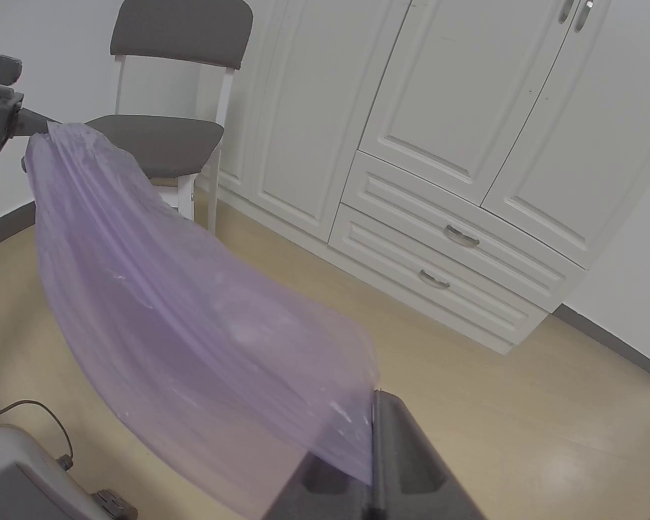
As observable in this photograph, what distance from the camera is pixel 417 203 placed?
721mm

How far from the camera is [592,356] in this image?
877 millimetres

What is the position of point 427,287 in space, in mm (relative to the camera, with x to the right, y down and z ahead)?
(347, 95, 833)

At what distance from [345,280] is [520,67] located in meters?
0.858

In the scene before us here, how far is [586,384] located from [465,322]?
743mm

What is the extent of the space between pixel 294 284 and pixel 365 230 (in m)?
0.299

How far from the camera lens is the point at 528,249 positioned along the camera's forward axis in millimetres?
598

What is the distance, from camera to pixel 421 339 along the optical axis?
2.636ft

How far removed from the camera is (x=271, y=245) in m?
1.023

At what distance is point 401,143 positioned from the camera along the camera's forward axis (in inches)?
26.52

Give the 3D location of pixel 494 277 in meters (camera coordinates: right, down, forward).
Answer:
(0.517, 0.054, 0.686)

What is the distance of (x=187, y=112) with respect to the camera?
1156mm

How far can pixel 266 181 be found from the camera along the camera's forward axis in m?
0.983

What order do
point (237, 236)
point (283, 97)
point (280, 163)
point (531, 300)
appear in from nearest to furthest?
1. point (531, 300)
2. point (283, 97)
3. point (280, 163)
4. point (237, 236)

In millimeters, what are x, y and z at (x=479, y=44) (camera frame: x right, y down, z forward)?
(357, -540, 450)

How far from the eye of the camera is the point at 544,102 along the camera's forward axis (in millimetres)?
431

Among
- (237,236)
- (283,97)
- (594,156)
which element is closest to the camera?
(594,156)

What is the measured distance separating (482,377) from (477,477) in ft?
1.116

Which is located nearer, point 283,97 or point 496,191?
point 496,191

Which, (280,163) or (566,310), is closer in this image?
(280,163)

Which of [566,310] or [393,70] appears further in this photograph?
[566,310]

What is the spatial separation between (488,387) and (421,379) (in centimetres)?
25.8

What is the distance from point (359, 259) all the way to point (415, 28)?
74.4 cm
